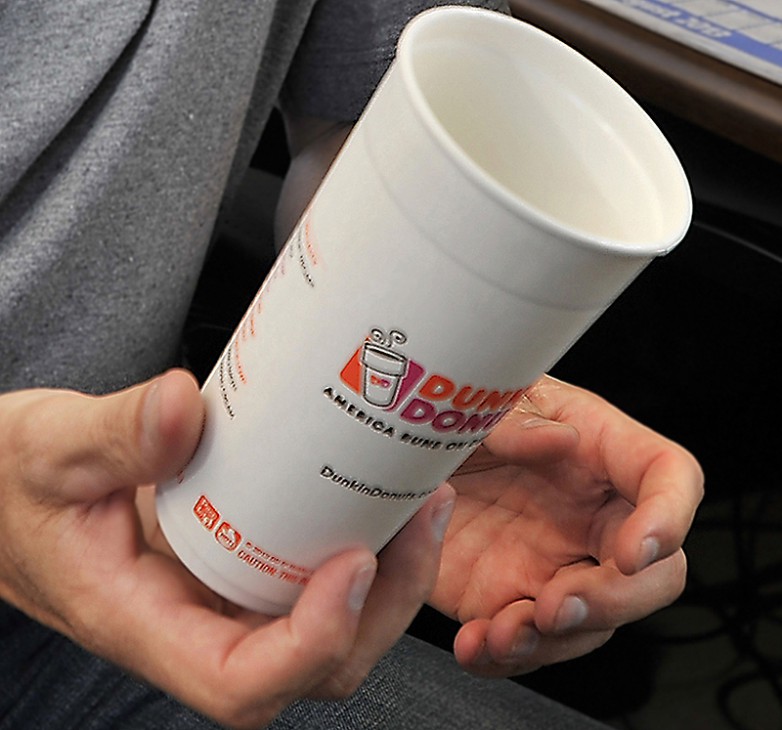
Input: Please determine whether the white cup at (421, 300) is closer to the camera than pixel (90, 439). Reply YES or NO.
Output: YES
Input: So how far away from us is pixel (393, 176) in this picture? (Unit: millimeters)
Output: Approximately 338 millimeters.
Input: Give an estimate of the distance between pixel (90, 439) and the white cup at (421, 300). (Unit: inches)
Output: Estimated: 6.1 inches.
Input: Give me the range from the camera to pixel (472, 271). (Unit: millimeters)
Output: Around 334 millimeters.
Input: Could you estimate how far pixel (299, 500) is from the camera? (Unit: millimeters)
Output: Looks like 392 millimeters.
